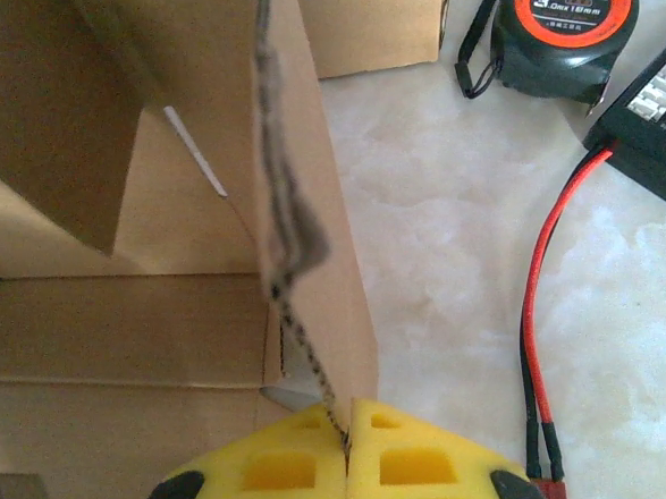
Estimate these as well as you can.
Can you tell how far the black charger at pixel (664, 115) is from the camera (cm)? A rough figure will do. Answer in a sentence.
It's 18 centimetres away.
Can you tell how far point (401, 220) is from the camera (cm)? A rough figure will do. Answer in a sentence.
It's 20 centimetres away.
Can you tell how far point (519, 95) is from the camera (cm)? A rough figure will do. Answer in a sentence.
It's 21 centimetres away.
Can you tell how far point (475, 102) is from the camera (cm)? A rough figure will do. Answer in a sentence.
It's 21 centimetres away.
